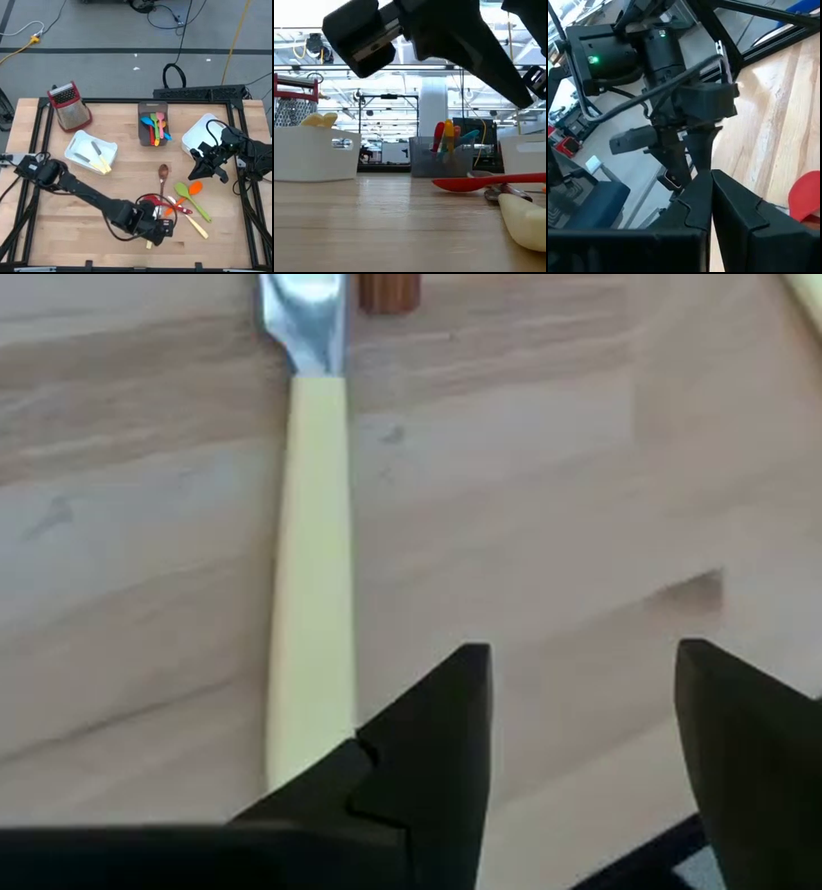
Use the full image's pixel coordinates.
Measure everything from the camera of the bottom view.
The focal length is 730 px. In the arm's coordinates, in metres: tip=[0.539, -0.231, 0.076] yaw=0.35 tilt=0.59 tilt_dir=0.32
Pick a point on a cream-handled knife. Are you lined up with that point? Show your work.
Cream-handled knife: pixel (312, 509)
Spot straight below the gripper: (383, 533)
Offset right in the picture: about -0.015 m
Offset up in the picture: about 0.008 m
Picture right, in the arm's axes = (cos(yaw), sin(yaw)) = (cos(0.35), sin(0.35)) = (0.939, 0.343)
Picture up, in the arm's axes = (-sin(yaw), cos(yaw)) = (-0.343, 0.939)
Move = offset right * picture right + offset up * picture up = -0.015 * (0.939, 0.343) + 0.008 * (-0.343, 0.939) = (-0.017, 0.002) m
Target = tip + move = (0.539, -0.231) + (-0.017, 0.002) = (0.522, -0.229) m
Distance to move = sqrt((-0.017)^2 + 0.002^2) = 0.017 m
Lined up (within 0.02 m)? 0.017 < 0.02, so yes
